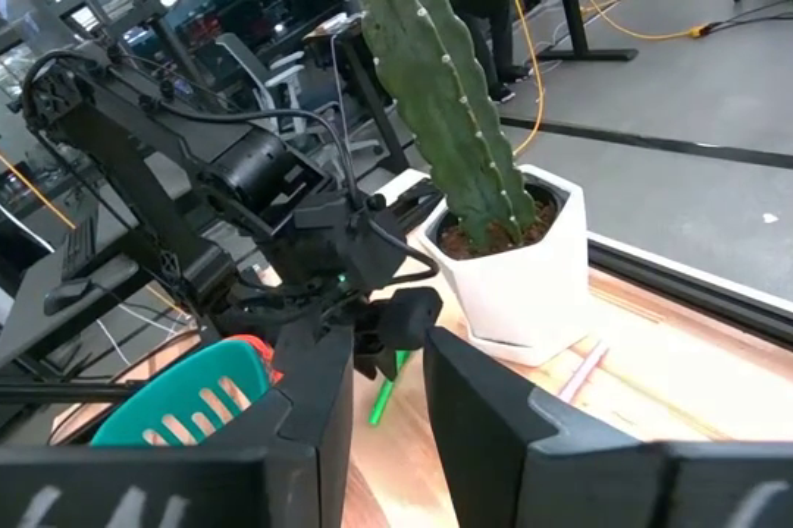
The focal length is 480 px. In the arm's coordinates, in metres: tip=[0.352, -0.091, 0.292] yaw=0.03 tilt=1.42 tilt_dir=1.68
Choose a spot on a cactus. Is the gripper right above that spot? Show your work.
Cactus: pixel (429, 71)
Where the gripper would land: below the picture
Offset right in the picture ≈ 0.049 m
Offset up in the picture ≈ 0.258 m
Picture right, in the arm's axes = (cos(yaw), sin(yaw)) = (cos(0.03), sin(0.03)) = (1.000, 0.030)
Picture up, in the arm's axes = (-sin(yaw), cos(yaw)) = (-0.030, 1.000)
Move = offset right × picture right + offset up × picture up = 0.049 × (1.000, 0.030) + 0.258 × (-0.030, 1.000) = (0.041, 0.259) m
Target = tip + move = (0.352, -0.091) + (0.041, 0.259) = (0.393, 0.168) m
Length of the move = √(0.041² + 0.259²) = 0.262 m
Lined up (within 0.02 m)? 0.262 ≥ 0.02, so no
